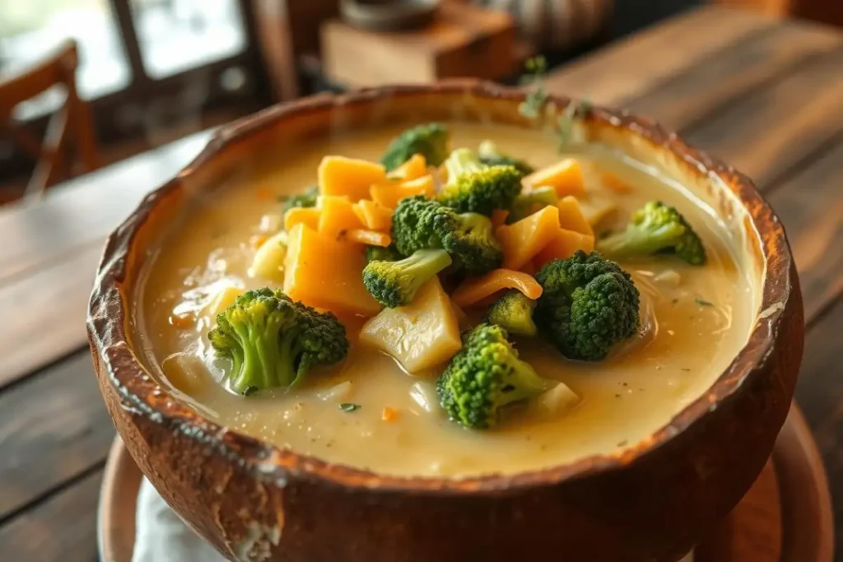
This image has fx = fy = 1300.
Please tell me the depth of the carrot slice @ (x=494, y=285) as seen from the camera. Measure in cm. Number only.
35.4

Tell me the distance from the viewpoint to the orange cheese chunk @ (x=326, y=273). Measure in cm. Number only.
36.3

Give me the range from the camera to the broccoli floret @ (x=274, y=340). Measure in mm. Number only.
344

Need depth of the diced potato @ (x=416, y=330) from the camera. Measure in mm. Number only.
351

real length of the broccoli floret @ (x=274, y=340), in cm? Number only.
3.6

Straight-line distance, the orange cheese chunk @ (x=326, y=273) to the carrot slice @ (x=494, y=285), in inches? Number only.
1.9

